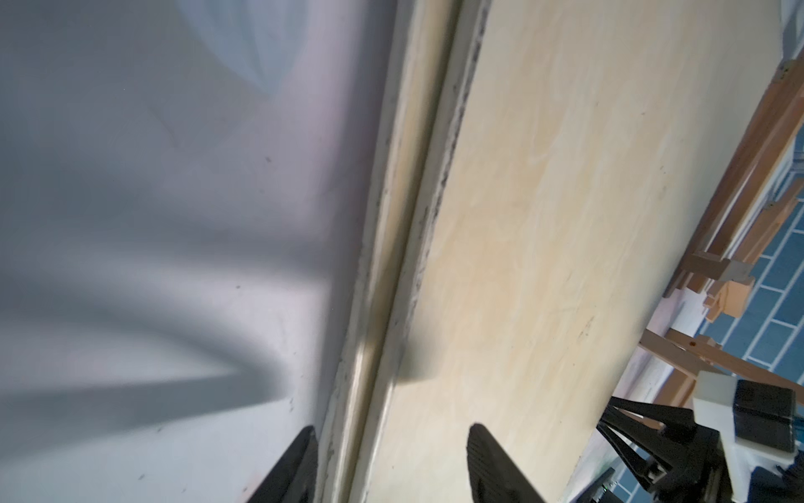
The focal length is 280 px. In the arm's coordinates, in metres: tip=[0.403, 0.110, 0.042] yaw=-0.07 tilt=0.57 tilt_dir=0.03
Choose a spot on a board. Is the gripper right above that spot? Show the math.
Board: at (566, 218)
Spot straight below the gripper: (381, 411)
Gap right in the image ≈ 0.101 m
Gap up in the image ≈ 0.052 m
Image right, in the arm's axes = (cos(yaw), sin(yaw)) = (cos(-0.07), sin(-0.07)) = (0.998, -0.070)
Image up, in the arm's axes = (-sin(yaw), cos(yaw)) = (0.070, 0.998)
Move = gap right × image right + gap up × image up = 0.101 × (0.998, -0.070) + 0.052 × (0.070, 0.998) = (0.104, 0.045) m
Target = tip + move = (0.403, 0.110) + (0.104, 0.045) = (0.507, 0.155) m
Distance to move = √(0.104² + 0.045²) = 0.113 m
Lined up (within 0.02 m)? 0.113 ≥ 0.02, so no
